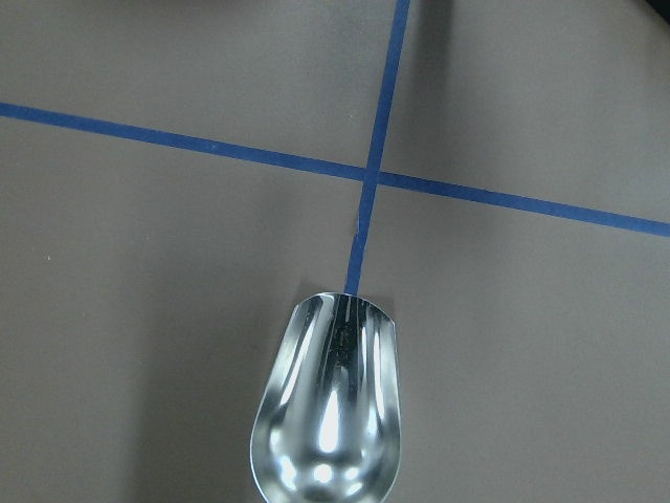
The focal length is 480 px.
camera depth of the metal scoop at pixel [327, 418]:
31.9 cm
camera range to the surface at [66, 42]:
35.7 cm
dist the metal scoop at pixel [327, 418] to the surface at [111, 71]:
29.3 cm
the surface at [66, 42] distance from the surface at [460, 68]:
29.3 cm
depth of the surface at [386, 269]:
35.3 cm
